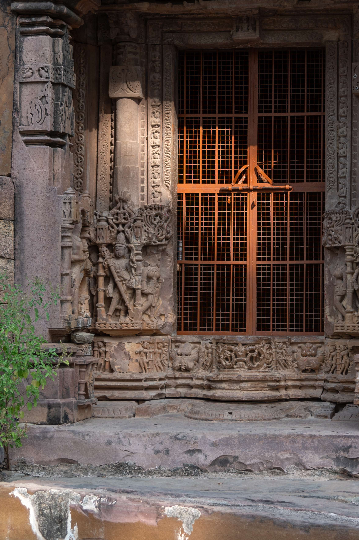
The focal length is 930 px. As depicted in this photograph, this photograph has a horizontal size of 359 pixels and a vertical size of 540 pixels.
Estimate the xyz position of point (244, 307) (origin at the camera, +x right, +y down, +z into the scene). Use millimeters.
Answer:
(538, 307, 7779)

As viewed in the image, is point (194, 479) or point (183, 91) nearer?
point (194, 479)

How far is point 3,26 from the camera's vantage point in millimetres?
6575

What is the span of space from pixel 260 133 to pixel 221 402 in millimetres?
2254

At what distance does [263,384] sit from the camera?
749 centimetres

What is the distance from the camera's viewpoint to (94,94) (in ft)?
25.7

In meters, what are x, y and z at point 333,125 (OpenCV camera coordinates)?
(1.26, -1.18, 7.55)

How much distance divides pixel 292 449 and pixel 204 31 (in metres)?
3.60

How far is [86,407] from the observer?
22.7ft

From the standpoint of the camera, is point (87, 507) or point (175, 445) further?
point (175, 445)

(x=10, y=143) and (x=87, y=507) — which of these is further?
(x=10, y=143)

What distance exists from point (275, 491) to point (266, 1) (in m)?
3.98

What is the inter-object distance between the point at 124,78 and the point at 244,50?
106cm

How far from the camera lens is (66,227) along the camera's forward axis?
6635 mm

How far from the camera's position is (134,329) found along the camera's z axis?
24.9 ft

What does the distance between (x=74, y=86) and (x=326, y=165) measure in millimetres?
2143

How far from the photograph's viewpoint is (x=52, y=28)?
6.58 metres

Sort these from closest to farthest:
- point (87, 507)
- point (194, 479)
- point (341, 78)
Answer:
point (87, 507) → point (194, 479) → point (341, 78)

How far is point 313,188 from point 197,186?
3.21 ft

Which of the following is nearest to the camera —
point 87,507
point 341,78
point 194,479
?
point 87,507

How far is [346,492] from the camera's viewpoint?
5506 mm

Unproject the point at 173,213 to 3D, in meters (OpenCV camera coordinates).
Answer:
(-0.05, -0.48, 7.82)

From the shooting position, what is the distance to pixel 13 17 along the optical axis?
6579 mm
